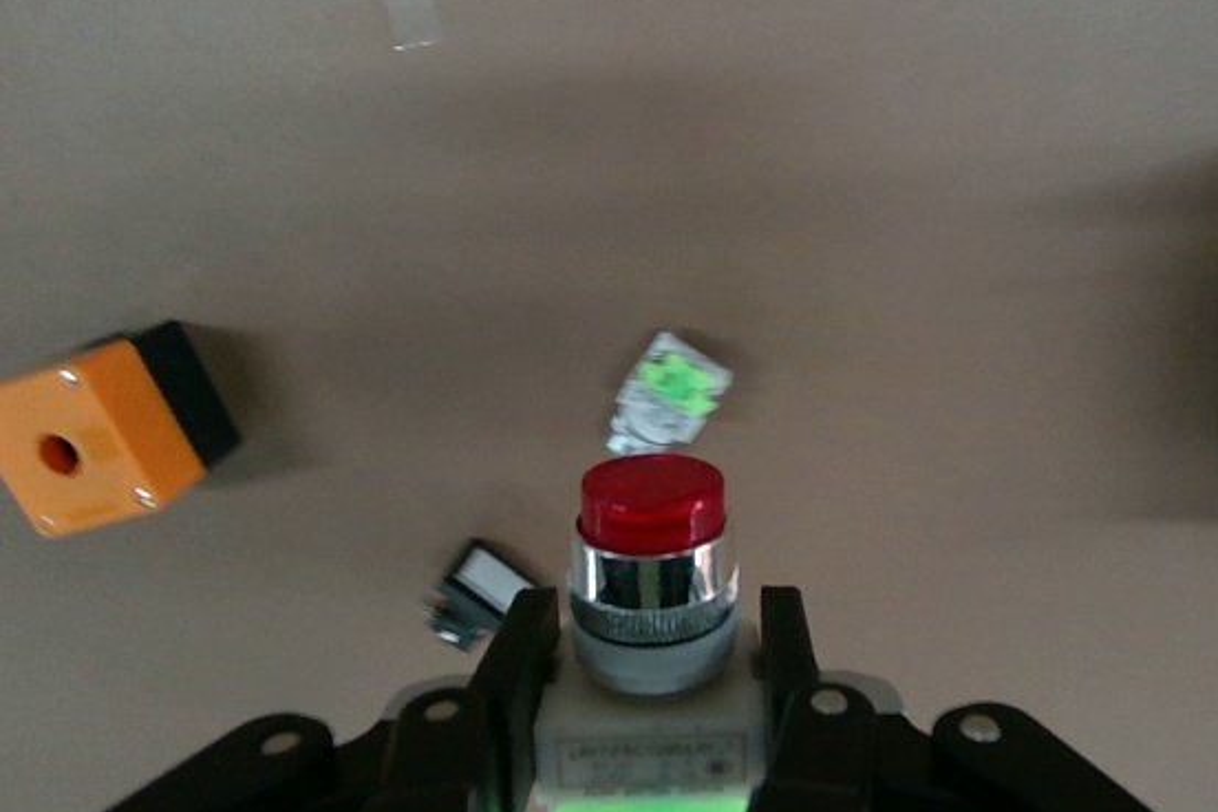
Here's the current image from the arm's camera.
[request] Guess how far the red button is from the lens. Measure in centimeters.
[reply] I'd estimate 13.2 cm.
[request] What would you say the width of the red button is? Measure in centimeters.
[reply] Close to 2.2 cm.
